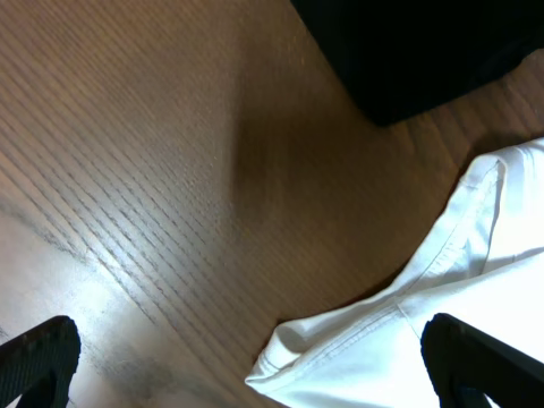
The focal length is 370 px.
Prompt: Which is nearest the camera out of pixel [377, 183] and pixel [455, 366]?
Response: Pixel [455, 366]

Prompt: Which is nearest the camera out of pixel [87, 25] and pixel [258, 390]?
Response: Pixel [87, 25]

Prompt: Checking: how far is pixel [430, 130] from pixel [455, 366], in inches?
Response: ~6.5 inches

